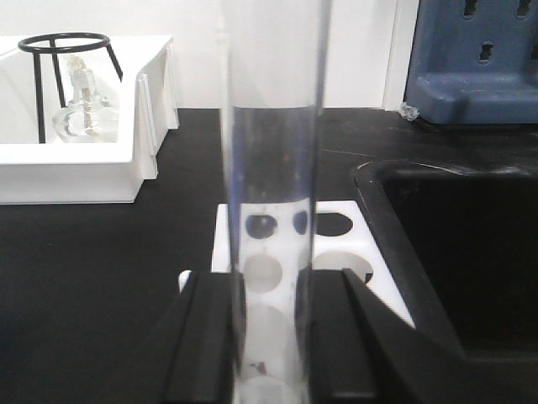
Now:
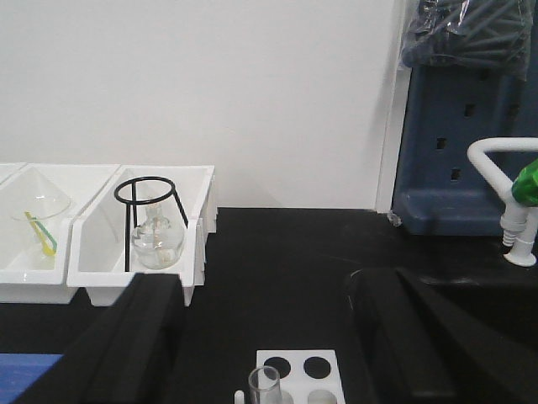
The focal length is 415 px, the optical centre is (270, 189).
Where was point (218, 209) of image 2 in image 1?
[180, 109]
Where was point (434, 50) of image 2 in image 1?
out of view
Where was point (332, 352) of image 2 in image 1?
[352, 203]
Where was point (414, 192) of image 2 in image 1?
[434, 76]
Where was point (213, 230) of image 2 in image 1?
[174, 126]
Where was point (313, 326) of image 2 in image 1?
hidden
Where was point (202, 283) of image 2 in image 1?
[153, 175]
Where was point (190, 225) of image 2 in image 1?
[126, 77]
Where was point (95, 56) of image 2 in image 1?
out of view
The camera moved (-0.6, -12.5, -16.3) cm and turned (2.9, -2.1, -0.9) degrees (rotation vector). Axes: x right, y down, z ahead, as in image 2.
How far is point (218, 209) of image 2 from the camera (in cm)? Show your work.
Match in image 1: (180, 109)
Lens distortion: small
Without the rotation = (180, 109) rotated by (-2.9, 2.1, 0.9) degrees = (198, 130)
Parallax in y = 130 - 209 = -79 px
Pixels from centre = 130 - 189 = -59 px
Depth = (focal length × move down - pixels from centre × move ahead) / parallax = (415 × (-12.5) - (-59) × (-16.3)) / (-79) = (-5187.5 - 961.7) / (-79) = -6149.2 / (-79) = 77.8 cm
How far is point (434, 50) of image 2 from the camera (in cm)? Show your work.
Match in image 1: out of view, so can't triangulate
Depth ≈ 56.4 cm
